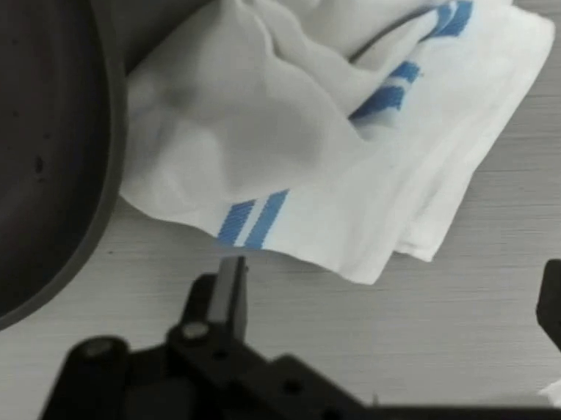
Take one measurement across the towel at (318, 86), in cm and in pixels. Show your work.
Physical size ≈ 16.5 cm
Edges: (172, 33), (488, 149)
Size in the image = √((488 - 172)² + (149 - 33)²) = 337 px
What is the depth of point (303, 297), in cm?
33.6
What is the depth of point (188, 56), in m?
0.251
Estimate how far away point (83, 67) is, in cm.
25.4
